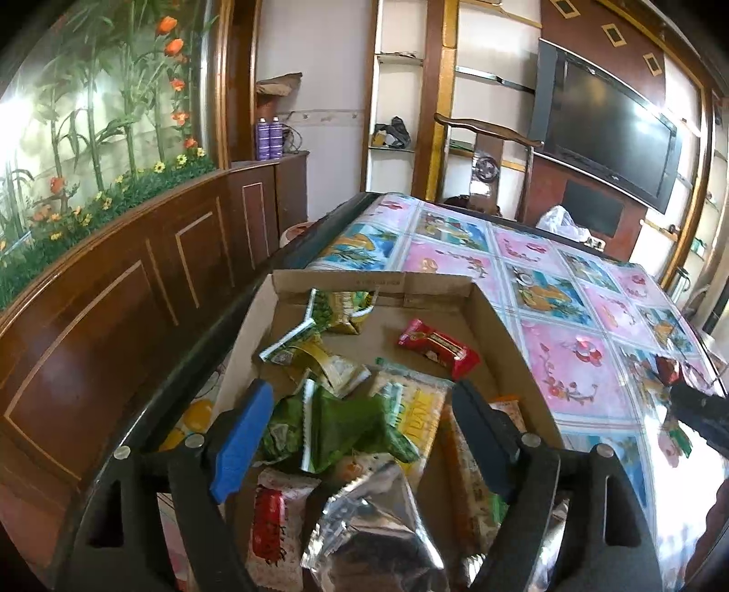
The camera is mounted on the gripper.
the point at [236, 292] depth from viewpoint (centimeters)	28.2
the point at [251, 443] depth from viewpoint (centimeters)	8.0
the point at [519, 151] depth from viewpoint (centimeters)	121.3
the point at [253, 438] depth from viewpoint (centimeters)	8.3
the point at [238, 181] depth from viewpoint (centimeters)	107.8
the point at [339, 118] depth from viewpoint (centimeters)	131.4
